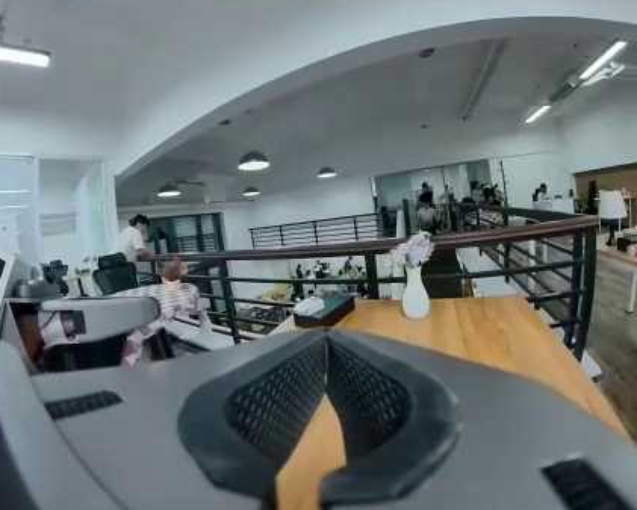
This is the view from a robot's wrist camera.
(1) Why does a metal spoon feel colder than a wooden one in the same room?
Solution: Metal conducts heat away from your hand faster than wood does.
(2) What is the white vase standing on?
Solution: The white vase is standing on a wooden tabletop.
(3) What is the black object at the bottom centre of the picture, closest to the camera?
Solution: It is a pair of black gripper fingers with a textured mesh-like surface on the inside.
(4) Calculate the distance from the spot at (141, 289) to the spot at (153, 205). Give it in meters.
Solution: ~4.37 m
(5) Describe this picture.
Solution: A wide-angle view from behind a gripper shows a bright, white-walled office with an upper level edged by dark railings, people in the background, and a lower area visible beyond the railings.
